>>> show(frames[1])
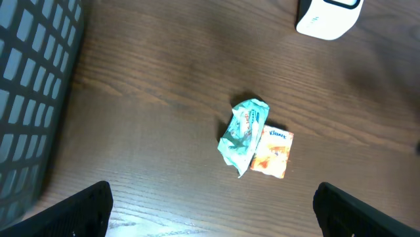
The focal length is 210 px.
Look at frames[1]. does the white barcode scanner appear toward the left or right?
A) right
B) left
A)
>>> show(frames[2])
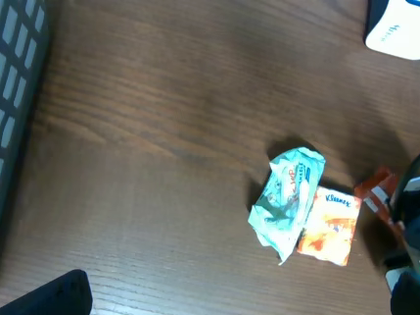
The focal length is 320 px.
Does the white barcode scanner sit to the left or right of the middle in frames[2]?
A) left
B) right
B)
